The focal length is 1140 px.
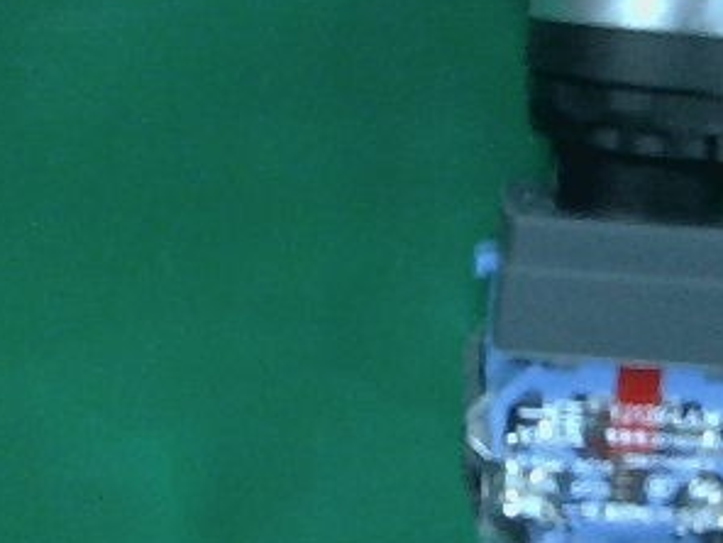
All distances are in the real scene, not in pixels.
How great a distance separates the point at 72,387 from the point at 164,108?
0.037 meters

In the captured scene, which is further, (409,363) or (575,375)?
(409,363)

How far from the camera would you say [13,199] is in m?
0.142

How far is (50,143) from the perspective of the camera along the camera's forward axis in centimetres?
14.0

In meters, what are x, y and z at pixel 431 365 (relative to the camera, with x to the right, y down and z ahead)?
(0.009, 0.012, 0.144)

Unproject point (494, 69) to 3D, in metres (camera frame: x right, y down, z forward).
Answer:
(0.016, -0.025, 0.136)

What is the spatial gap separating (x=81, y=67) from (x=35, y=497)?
54 millimetres

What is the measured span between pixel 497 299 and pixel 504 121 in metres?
0.029

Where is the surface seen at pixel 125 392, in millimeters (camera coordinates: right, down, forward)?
(-29, 15, 146)

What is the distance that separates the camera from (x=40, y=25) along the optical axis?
0.452 feet

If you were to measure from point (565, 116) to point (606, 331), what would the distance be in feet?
0.075

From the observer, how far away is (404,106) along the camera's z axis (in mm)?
138

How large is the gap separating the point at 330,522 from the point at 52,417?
0.122ft

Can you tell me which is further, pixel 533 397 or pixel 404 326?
pixel 404 326

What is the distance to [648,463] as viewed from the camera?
121mm

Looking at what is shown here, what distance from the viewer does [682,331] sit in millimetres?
115

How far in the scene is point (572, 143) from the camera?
11.8 cm

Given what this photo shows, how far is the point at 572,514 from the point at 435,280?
1.34 inches

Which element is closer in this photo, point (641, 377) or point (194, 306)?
point (641, 377)

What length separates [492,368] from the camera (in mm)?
123

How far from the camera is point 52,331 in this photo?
14.5cm
